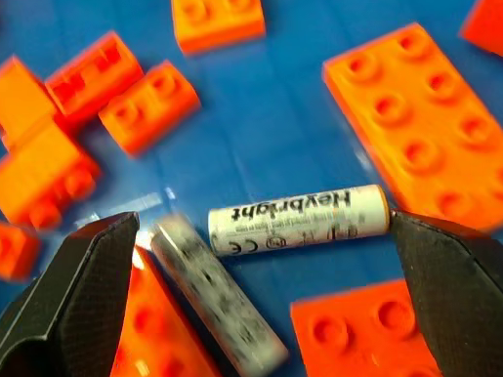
Suppose the battery at column 254, row 349 leans over sideways onto the orange block at column 449, row 165. Which side of the battery at column 254, row 349 should be propped, left or right, camera's view?

right

If the image were rotated 180 degrees, which side of the orange block at column 449, row 165 would the battery at column 254, row 349 be on, left or right?

right

In a Cartesian frame with y pointing up over the image, would subtracting the y of the orange block at column 449, row 165 from the y of the battery at column 254, row 349 give a negative or positive number?

negative

